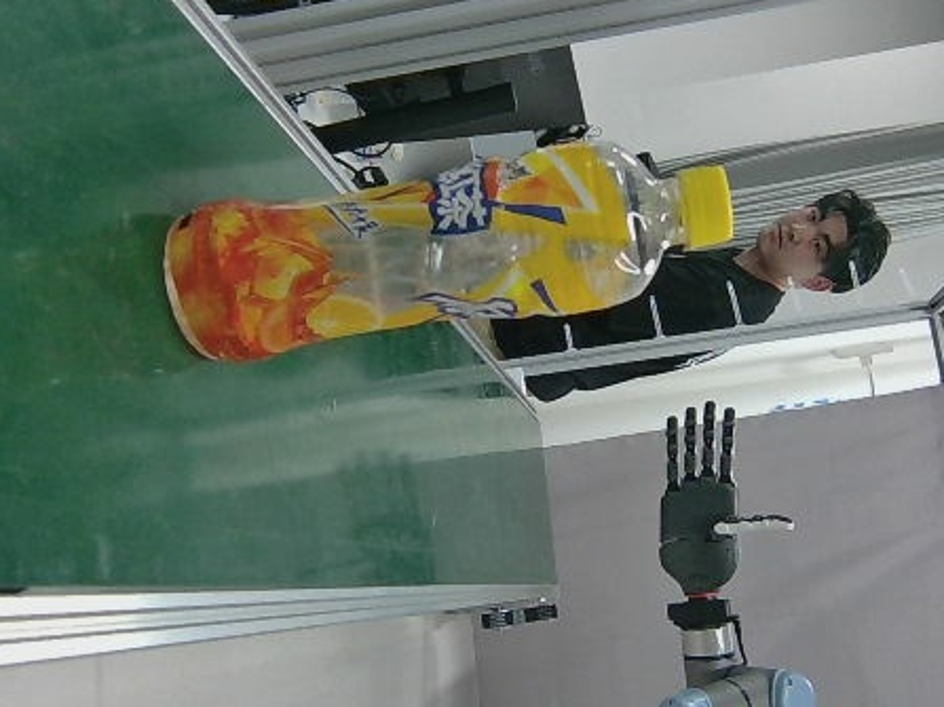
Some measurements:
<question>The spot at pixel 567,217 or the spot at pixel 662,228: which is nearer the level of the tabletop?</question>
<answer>spot at pixel 567,217</answer>
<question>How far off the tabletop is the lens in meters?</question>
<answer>0.178</answer>
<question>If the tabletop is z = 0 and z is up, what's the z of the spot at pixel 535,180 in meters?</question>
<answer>0.148</answer>
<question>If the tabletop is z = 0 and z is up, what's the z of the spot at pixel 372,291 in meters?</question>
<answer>0.079</answer>
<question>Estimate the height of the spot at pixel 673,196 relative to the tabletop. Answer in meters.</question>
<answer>0.198</answer>
